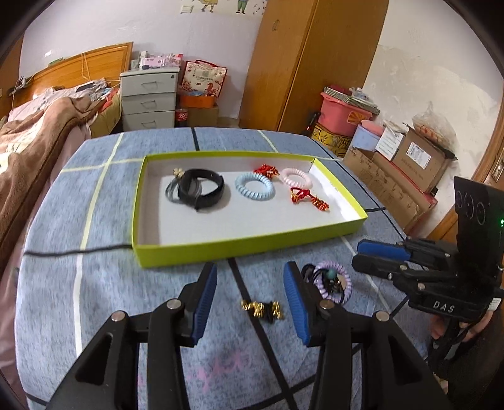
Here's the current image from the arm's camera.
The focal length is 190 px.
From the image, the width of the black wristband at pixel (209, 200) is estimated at 5.2cm.
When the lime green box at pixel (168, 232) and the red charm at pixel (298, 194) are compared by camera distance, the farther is the red charm.
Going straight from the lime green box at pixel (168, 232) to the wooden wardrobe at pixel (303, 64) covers 110.8cm.
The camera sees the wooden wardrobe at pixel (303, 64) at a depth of 78.8cm.
